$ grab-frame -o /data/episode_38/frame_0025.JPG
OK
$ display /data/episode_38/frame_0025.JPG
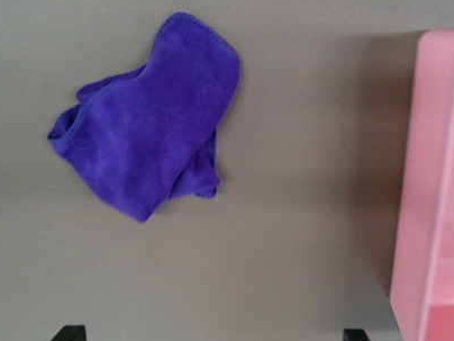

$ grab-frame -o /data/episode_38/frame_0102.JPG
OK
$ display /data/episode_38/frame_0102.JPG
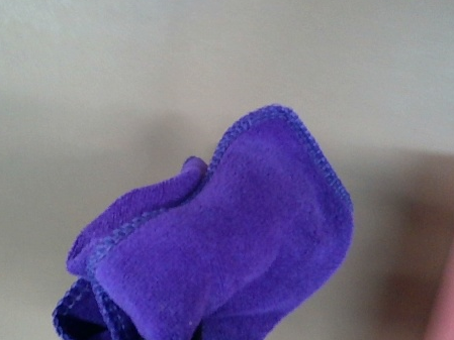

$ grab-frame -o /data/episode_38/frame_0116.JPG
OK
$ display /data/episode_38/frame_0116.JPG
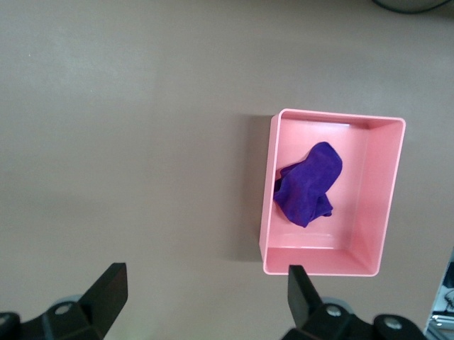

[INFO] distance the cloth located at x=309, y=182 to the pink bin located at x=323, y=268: 0.179 m.
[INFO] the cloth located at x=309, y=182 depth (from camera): 0.574 m.
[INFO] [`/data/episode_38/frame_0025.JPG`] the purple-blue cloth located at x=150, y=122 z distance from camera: 0.378 m.
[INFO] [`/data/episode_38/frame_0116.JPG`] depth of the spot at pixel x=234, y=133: 0.584 m.
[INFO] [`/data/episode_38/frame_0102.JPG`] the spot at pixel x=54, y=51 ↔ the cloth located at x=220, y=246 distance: 0.211 m.
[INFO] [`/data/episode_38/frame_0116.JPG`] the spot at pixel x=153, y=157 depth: 0.579 m.
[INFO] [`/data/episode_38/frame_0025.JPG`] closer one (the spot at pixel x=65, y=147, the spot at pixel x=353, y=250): The spot at pixel x=65, y=147.
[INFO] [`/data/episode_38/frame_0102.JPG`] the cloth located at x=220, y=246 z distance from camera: 0.151 m.
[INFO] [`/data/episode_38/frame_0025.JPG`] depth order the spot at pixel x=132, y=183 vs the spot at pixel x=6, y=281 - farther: The spot at pixel x=6, y=281.
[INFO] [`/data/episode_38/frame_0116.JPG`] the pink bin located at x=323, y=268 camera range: 0.566 m.
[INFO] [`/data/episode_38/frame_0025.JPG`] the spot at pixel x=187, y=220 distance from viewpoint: 0.450 m.
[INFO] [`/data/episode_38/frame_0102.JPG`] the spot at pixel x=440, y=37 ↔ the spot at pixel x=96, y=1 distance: 0.237 m.
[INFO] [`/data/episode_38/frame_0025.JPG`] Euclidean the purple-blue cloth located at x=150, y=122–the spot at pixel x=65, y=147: 0.085 m.
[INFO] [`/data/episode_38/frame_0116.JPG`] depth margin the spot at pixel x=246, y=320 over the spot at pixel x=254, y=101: 0.096 m.
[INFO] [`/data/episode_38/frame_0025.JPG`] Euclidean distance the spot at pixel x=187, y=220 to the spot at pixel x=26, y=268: 0.184 m.
